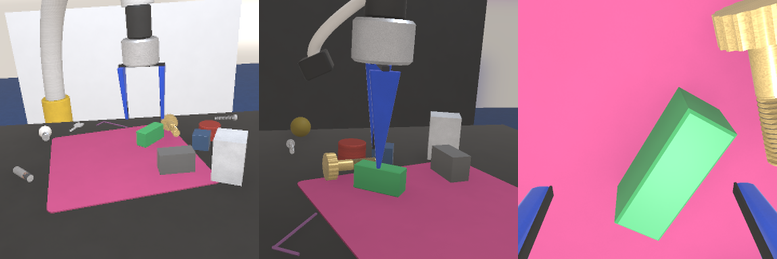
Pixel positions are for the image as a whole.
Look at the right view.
Looking through the camera, the block at 671,164 is about 134 millimetres away.
From the lens, the bolt at 771,61 is about 126 millimetres away.
The image puts the surface at 598,157 at a depth of 170 millimetres.
Of the surface at 571,201 and the surface at 621,28, the camera is farther from the surface at 571,201.
The distance between the lens and the surface at 545,91 is 155 millimetres.
Taking depth into account, the bolt at 771,61 and the block at 671,164 are 58 millimetres apart.
The camera sees the surface at 683,1 at a depth of 141 millimetres.
The surface at 608,68 lies at roughly 151 millimetres from the camera.
